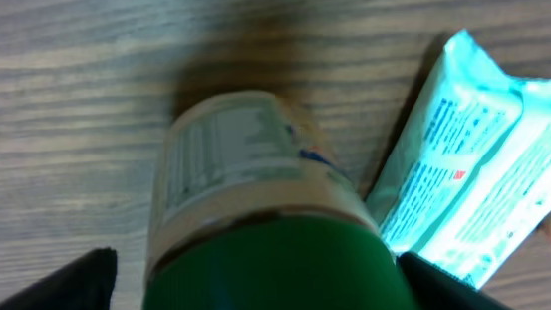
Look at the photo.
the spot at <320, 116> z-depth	141 mm
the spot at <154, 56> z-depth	122 mm
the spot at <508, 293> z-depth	210 mm
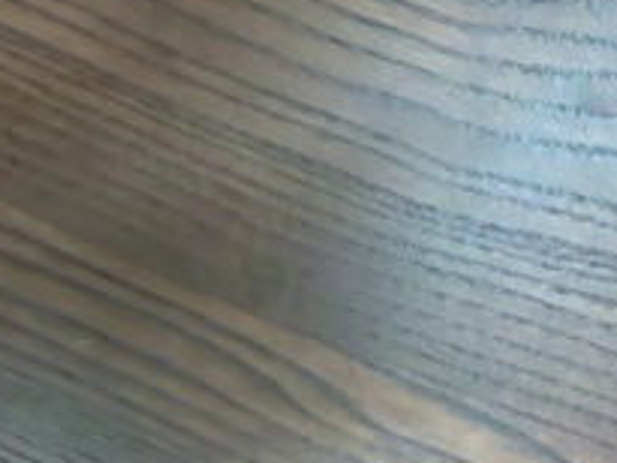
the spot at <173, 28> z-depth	233 mm
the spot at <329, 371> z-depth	247 mm
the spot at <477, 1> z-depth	237 mm
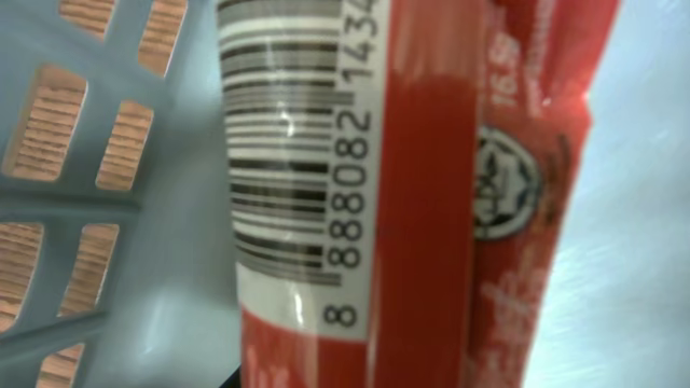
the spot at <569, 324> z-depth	113 mm
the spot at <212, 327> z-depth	111 mm
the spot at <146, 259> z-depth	111 mm
